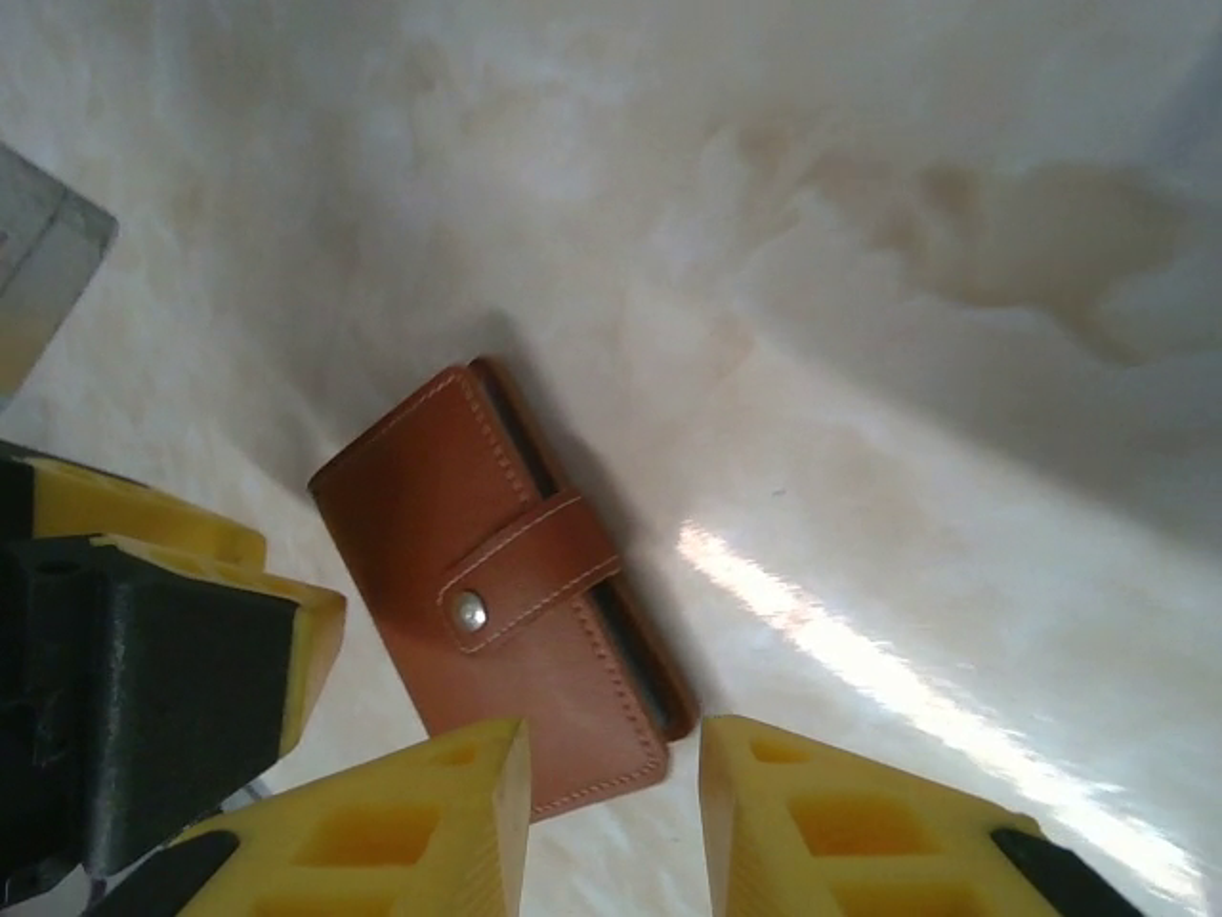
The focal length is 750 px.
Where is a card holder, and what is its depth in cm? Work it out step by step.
Location: (487, 574)
Endpoints: (400, 403), (605, 799)
Size in the image = sqrt((605 - 400)**2 + (799 - 403)**2) = 446 px
True size ~ 10.3 cm
Depth = focal length * true size / size in the image = 750 * 10.3 / 446 = 17.3 cm
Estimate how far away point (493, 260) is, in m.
0.185
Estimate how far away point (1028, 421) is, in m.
0.128
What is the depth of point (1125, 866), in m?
0.131
